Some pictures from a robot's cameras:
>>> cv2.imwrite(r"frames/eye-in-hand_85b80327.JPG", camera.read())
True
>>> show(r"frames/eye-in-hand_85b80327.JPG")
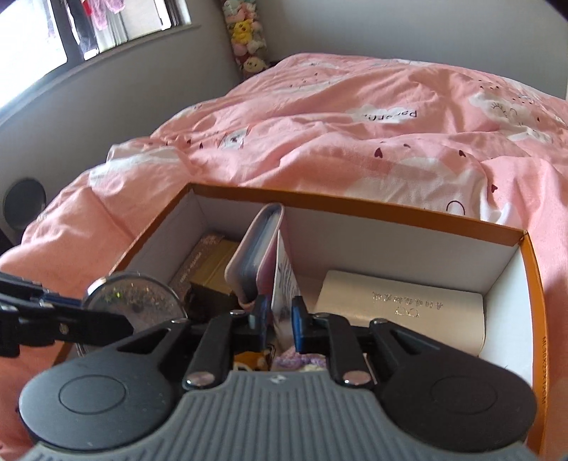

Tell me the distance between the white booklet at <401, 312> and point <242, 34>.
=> 2128 millimeters
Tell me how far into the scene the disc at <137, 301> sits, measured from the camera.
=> 129 millimeters
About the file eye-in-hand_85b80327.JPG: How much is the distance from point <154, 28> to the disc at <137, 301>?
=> 2207 millimeters
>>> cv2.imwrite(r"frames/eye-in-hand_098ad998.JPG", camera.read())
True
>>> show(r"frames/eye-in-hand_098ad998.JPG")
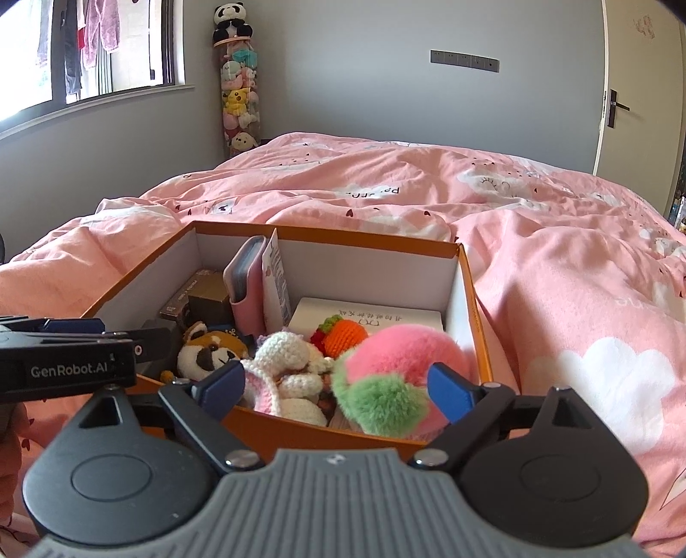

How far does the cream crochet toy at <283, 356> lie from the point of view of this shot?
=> 226 millimeters
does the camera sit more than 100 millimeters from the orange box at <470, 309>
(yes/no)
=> yes
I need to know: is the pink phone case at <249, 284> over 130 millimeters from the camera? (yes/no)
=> yes
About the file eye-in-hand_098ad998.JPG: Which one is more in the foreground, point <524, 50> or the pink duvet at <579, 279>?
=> the pink duvet at <579, 279>
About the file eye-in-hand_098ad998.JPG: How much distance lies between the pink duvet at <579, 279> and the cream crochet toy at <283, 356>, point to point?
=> 273 millimeters
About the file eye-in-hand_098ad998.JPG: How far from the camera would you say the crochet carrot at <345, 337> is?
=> 281 millimeters
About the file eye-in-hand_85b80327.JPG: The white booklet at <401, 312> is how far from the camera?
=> 204 millimeters
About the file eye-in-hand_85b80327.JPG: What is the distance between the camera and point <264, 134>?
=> 464 millimeters
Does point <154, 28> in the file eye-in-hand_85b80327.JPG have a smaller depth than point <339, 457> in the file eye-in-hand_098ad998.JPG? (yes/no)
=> no
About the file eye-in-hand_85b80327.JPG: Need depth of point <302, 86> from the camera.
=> 683 millimeters
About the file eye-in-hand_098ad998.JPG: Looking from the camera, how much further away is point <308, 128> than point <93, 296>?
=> 1753 millimeters
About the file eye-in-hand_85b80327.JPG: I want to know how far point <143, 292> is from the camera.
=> 133 millimeters
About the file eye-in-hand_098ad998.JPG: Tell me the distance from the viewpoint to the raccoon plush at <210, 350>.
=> 254 millimeters
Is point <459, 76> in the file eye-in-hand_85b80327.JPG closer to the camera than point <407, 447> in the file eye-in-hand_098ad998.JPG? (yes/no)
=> no
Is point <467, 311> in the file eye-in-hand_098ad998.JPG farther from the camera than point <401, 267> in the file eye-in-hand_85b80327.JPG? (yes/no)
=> yes
